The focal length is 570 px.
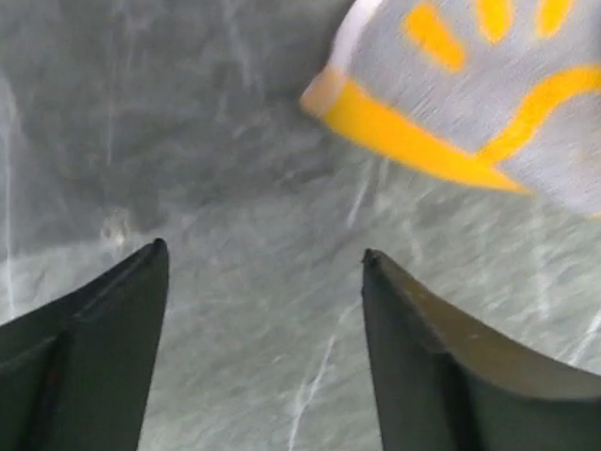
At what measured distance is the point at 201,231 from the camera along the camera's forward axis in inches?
6.59

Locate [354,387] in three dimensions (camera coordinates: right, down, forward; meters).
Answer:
(0.022, 0.065, 0.233)

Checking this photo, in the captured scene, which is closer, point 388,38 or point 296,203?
point 388,38

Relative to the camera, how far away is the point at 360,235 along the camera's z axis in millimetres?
187

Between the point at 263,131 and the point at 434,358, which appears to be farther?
the point at 263,131

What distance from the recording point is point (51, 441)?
7.9cm

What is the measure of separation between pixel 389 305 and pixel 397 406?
1.9 cm

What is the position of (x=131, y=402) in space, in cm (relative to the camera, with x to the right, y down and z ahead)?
(-3.5, 3.7, 11.9)

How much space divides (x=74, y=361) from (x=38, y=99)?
74mm

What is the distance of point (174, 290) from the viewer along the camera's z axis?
17.7cm

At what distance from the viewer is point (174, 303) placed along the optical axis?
7.10 inches

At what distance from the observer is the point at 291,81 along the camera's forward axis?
0.15m

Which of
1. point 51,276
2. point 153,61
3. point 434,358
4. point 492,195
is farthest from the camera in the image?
point 492,195

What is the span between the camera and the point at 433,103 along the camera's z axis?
0.528ft

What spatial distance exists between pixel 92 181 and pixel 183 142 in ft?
0.09

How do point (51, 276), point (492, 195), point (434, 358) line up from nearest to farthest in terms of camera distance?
1. point (434, 358)
2. point (51, 276)
3. point (492, 195)

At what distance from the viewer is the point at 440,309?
10.3cm

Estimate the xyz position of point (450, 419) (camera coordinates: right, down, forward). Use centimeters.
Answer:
(1.9, 2.4, 7.2)

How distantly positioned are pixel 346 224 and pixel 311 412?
0.304ft

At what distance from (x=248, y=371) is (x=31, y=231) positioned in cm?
9.4

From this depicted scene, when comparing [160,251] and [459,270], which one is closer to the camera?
[160,251]

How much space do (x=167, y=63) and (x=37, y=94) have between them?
0.03m

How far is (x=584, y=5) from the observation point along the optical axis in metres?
0.15
